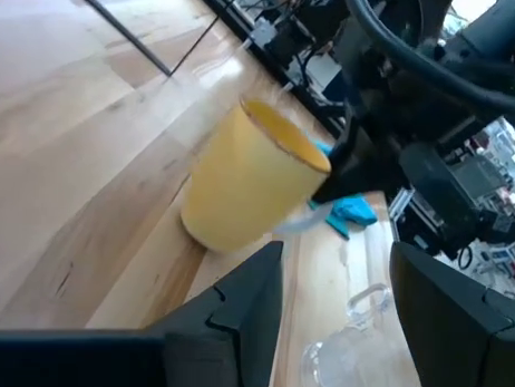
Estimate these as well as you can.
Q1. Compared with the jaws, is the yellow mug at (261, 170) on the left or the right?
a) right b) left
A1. b

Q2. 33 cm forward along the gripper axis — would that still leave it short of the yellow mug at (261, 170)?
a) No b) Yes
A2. a

